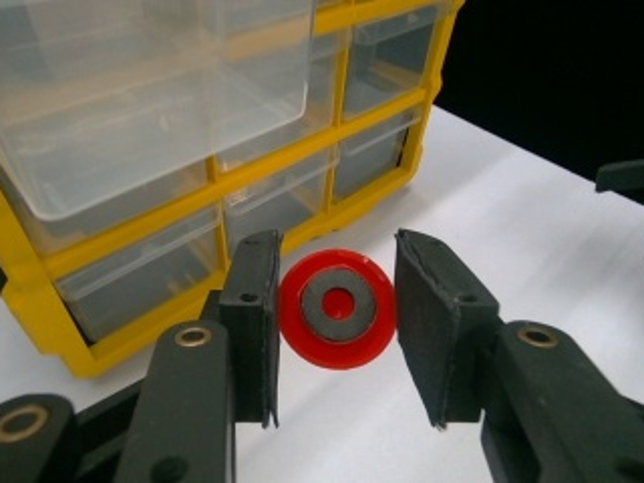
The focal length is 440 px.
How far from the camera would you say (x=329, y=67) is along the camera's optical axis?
0.324 m

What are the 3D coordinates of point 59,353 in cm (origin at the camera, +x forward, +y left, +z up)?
(26.9, 16.9, -7.2)

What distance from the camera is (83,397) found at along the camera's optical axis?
0.998 ft

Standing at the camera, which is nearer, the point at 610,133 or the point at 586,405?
the point at 586,405

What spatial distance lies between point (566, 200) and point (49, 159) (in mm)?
539

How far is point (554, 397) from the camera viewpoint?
2.29 inches

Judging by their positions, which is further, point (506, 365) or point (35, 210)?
point (35, 210)

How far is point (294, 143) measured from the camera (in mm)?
342

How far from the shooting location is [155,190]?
0.888ft

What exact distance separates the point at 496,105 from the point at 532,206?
1.891 feet

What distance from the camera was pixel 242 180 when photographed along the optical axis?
313 millimetres

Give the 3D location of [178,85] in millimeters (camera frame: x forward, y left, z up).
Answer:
(142, 48, 52)

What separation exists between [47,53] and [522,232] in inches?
18.34

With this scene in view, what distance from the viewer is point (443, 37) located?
400 mm

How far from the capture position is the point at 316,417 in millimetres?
314

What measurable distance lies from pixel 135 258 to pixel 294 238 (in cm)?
16.4

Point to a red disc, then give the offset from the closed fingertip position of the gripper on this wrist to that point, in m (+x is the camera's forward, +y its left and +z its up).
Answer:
[337, 341], offset (-0.022, -0.001, -0.013)
